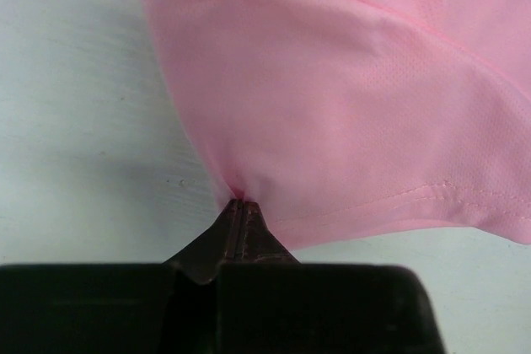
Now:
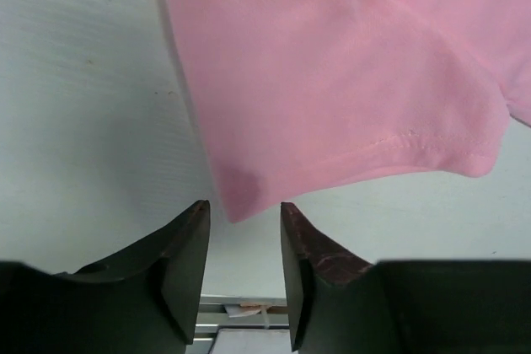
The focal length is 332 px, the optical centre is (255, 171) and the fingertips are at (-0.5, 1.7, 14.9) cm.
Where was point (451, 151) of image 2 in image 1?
[495, 210]
